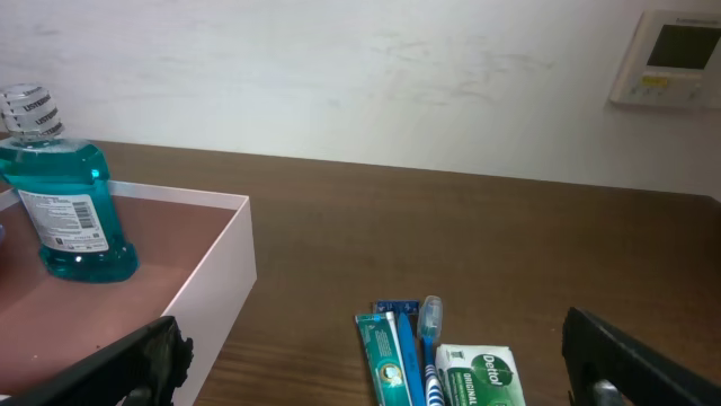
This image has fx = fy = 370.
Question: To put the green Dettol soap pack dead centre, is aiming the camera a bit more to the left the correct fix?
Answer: no

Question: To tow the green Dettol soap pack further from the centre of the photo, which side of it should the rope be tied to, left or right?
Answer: right

